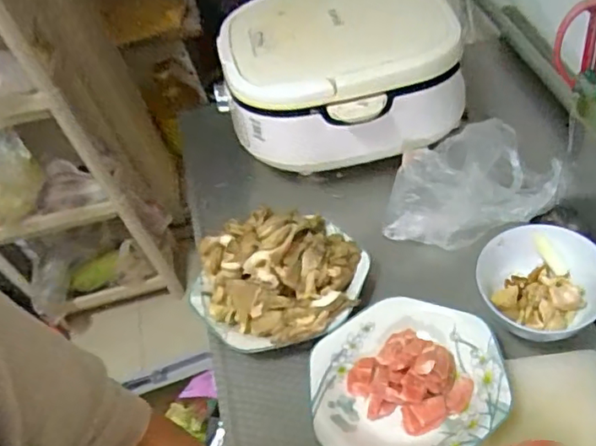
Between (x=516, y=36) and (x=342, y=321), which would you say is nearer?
(x=342, y=321)

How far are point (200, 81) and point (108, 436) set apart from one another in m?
1.682

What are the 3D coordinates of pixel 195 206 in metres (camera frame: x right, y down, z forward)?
(-0.306, -0.038, 1.997)

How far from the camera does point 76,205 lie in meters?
1.540

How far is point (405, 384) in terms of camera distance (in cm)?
54.2

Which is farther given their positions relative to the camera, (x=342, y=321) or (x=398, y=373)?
(x=342, y=321)

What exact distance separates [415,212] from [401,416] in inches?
10.31

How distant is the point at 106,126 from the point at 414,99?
3.826ft

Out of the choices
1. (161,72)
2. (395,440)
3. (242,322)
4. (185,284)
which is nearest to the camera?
(395,440)

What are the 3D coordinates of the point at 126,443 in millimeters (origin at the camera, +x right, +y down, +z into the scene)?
(-103, 139, 369)

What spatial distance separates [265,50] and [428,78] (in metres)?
0.216

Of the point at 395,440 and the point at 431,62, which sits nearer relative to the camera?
the point at 395,440

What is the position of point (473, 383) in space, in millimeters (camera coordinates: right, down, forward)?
(179, 165, 540)

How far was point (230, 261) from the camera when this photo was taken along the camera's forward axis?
65.1 centimetres

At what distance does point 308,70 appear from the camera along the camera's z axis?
0.760 meters

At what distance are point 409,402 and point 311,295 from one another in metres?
0.172

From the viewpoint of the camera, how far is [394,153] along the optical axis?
0.813 m

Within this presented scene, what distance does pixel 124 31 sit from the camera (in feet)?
5.523

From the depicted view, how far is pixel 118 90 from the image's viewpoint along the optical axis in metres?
1.768

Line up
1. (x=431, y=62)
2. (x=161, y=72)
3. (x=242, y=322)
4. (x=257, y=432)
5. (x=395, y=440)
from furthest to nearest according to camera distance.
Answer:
(x=161, y=72)
(x=431, y=62)
(x=242, y=322)
(x=257, y=432)
(x=395, y=440)

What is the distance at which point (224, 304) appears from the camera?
67.0 centimetres

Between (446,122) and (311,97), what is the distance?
0.687ft

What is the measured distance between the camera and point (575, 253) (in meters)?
0.589
